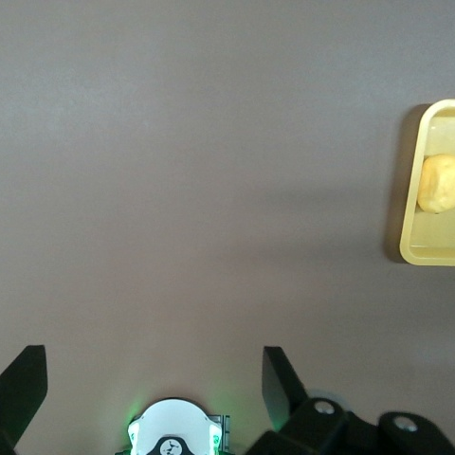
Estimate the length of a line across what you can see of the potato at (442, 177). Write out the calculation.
Actual size ≈ 8.8 cm
Edges: (437, 212), (447, 155)
Apparent size = √((447 - 437)² + (212 - 155)²) = 58 px
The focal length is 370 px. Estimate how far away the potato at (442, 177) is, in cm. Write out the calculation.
Depth = focal length × actual size / apparent size = 370 × 8.8 / 58 = 56.1 cm
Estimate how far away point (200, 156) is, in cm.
59.3
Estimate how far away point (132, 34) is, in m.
0.554
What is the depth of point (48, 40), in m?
0.562
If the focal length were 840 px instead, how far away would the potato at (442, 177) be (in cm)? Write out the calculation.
Depth = focal length × actual size / apparent size = 840 × 8.8 / 58 = 127.4 cm
